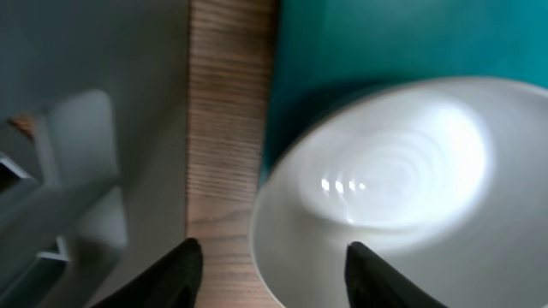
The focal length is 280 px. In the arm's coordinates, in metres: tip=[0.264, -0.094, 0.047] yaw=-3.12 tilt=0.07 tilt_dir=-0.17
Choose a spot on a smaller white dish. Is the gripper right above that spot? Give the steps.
Smaller white dish: pixel (412, 178)
Going straight down, the gripper lands at: (278, 190)
Error right in the picture ~ 0.063 m
Error up in the picture ~ 0.006 m
Picture right, in the arm's axes = (cos(yaw), sin(yaw)) = (cos(-3.12), sin(-3.12)) = (-1.000, -0.022)
Picture up, in the arm's axes = (-sin(yaw), cos(yaw)) = (0.022, -1.000)
Move = error right * picture right + error up * picture up = 0.063 * (-1.000, -0.022) + 0.006 * (0.022, -1.000) = (-0.063, -0.007) m
Goal = tip + move = (0.264, -0.094) + (-0.063, -0.007) = (0.201, -0.101) m
Distance to move = sqrt((-0.063)**2 + (-0.007)**2) = 0.063 m
Lined up (within 0.02 m)? 0.063 >= 0.02, so no
